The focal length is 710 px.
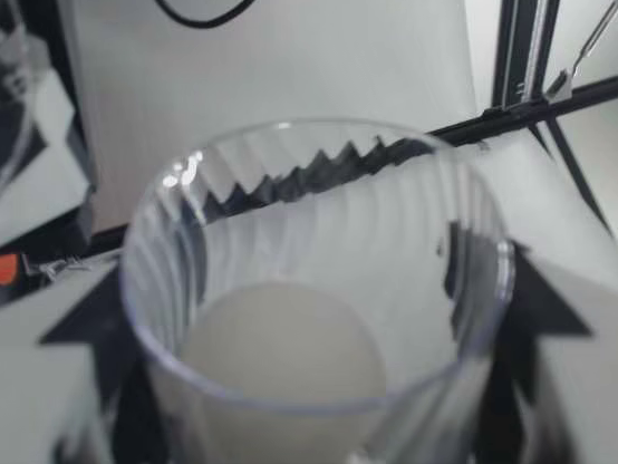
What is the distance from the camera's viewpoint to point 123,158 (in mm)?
901

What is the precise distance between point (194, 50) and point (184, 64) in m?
0.02

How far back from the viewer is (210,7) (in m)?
0.82

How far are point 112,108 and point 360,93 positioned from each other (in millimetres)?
306

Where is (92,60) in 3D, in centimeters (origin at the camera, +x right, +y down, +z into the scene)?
(-26.2, -20.7, 86.2)

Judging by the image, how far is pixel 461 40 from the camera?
0.82m

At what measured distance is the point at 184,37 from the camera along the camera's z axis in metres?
0.84

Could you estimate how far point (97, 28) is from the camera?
84.8 centimetres

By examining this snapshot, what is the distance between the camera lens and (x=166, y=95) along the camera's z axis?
86.9 cm

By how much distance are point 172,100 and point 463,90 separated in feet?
1.15

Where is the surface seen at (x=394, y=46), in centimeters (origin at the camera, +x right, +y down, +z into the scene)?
(9.9, -21.5, 82.8)

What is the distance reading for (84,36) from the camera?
2.790 ft

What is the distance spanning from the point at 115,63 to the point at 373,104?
31.4 centimetres

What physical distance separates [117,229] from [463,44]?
47.7cm

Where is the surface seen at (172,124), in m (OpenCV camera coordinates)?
(-0.168, -0.133, 0.879)

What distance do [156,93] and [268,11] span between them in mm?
169

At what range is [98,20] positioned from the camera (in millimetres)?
845

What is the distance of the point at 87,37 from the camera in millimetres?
852
